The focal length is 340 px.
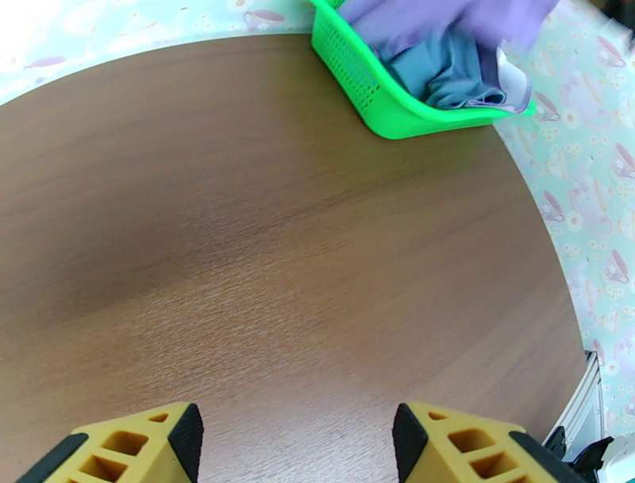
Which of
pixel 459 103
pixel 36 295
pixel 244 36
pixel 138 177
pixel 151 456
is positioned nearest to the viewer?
pixel 151 456

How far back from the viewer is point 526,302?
1.260 feet

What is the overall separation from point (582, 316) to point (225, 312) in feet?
2.172

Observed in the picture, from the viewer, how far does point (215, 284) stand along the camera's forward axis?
268mm

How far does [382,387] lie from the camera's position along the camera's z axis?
28.3 cm

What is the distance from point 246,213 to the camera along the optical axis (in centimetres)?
29.6

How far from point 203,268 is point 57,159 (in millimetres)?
194

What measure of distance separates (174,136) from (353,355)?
268 millimetres

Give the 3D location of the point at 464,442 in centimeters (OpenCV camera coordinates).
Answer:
(4.1, 4.9, 6.6)

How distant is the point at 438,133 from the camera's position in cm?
42.4

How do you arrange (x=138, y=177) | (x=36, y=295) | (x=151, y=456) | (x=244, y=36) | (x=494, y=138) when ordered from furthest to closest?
(x=494, y=138) → (x=244, y=36) → (x=138, y=177) → (x=36, y=295) → (x=151, y=456)

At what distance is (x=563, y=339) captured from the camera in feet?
1.306

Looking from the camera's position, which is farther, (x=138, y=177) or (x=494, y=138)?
(x=494, y=138)

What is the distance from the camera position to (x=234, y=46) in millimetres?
364

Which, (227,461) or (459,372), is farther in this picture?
(459,372)

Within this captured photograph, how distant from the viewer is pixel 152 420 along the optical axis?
7.3cm

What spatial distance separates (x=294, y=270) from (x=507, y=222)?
336 millimetres

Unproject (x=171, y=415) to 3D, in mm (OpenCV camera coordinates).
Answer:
(-35, 44, 76)

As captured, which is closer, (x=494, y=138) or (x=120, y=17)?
(x=120, y=17)

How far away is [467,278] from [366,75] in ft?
0.843

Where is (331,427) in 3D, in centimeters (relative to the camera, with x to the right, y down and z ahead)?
(2.4, 15.2, 25.7)

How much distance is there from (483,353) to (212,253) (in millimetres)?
315

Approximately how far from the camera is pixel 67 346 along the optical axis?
0.688 ft
